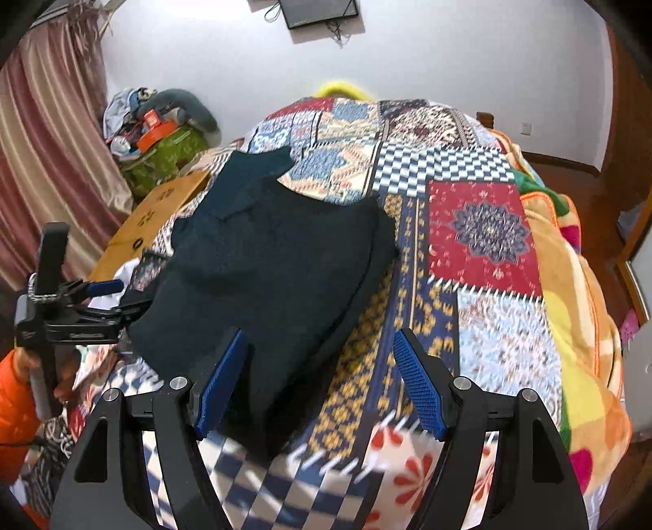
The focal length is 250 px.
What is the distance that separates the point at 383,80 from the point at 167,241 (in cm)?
141.3

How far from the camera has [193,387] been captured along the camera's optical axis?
0.071 metres

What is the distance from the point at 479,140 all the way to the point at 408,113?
0.221 meters

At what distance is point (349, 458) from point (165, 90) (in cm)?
195.5

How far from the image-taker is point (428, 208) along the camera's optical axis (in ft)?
1.102

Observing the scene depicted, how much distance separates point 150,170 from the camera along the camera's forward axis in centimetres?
130.5

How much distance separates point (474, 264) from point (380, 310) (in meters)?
0.150

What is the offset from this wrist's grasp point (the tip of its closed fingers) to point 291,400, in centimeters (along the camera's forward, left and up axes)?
(1.1, 1.7, -4.3)

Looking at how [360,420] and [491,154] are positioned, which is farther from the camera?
[491,154]

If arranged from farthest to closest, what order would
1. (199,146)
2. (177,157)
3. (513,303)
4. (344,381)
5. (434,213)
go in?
1. (199,146)
2. (177,157)
3. (434,213)
4. (513,303)
5. (344,381)

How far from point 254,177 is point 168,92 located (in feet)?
4.503

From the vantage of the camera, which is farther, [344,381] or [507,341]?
[507,341]

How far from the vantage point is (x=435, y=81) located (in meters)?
1.037

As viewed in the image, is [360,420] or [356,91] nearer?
[360,420]

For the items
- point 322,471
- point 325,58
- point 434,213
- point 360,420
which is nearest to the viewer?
point 322,471

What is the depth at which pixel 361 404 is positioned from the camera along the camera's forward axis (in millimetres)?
141

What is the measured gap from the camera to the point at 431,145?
41.0cm

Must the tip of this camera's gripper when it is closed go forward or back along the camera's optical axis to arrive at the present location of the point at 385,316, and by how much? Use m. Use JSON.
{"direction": "forward", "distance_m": 0.071}

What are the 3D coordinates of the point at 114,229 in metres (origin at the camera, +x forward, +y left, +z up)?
(1.285, 1.382, 0.283)

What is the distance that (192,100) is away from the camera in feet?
4.026

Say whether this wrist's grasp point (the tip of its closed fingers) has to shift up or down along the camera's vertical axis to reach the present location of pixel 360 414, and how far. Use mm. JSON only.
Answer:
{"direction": "down", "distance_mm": 52}

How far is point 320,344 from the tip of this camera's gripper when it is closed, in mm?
20

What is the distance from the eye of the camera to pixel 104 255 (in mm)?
641

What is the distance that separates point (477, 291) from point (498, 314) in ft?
0.122

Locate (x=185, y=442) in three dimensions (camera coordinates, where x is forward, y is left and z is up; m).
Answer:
(0.049, 0.035, -0.046)

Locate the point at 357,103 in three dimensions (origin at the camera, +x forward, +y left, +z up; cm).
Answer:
(65.3, -12.2, 52.1)

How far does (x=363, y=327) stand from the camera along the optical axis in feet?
0.619
